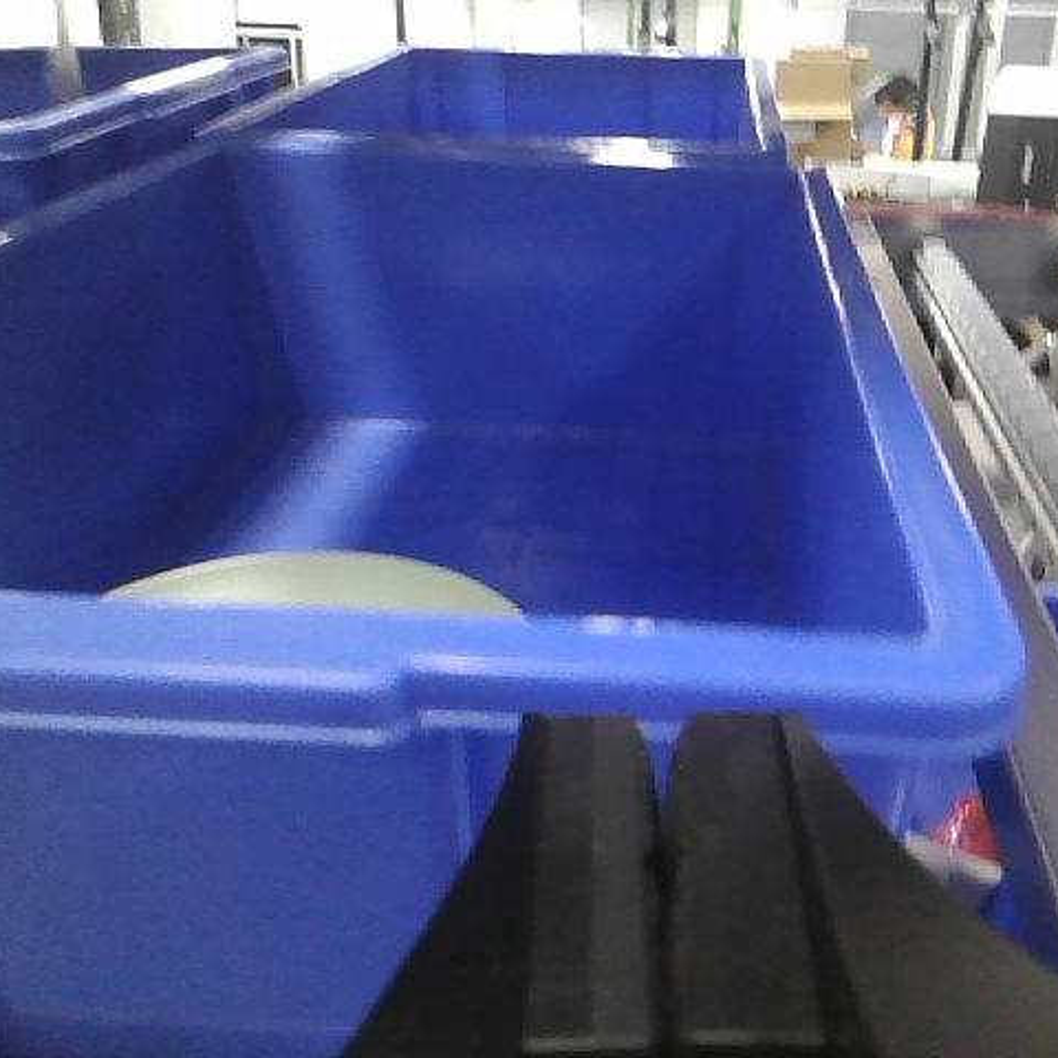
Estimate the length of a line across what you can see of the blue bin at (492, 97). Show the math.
Physical size ~ 32.9 cm
Opposite edges: (300, 88), (776, 111)
Apparent size = sqrt((776 - 300)**2 + (111 - 88)**2) = 477 px
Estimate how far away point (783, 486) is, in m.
0.542
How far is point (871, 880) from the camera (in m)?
0.083
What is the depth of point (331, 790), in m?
0.217
